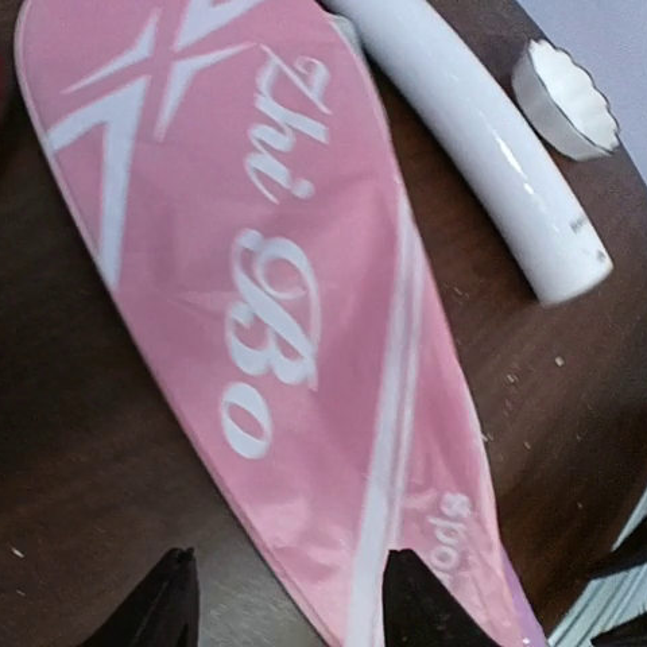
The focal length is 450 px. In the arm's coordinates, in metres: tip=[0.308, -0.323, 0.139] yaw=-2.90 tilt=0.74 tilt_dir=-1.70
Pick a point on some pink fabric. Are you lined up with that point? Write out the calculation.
Pink fabric: at (213, 131)
Spot straight below the gripper: (208, 506)
Gap right in the picture ≈ -0.013 m
Gap up in the picture ≈ 0.195 m
Picture right, in the arm's axes = (cos(yaw), sin(yaw)) = (cos(-2.90), sin(-2.90)) = (-0.971, -0.239)
Picture up, in the arm's axes = (-sin(yaw), cos(yaw)) = (0.239, -0.971)
Move = gap right × picture right + gap up × picture up = -0.013 × (-0.971, -0.239) + 0.195 × (0.239, -0.971) = (0.059, -0.186) m
Target = tip + move = (0.308, -0.323) + (0.059, -0.186) = (0.367, -0.509) m
Distance to move = √(0.059² + (-0.186)²) = 0.195 m
Lined up (within 0.02 m)? 0.195 ≥ 0.02, so no
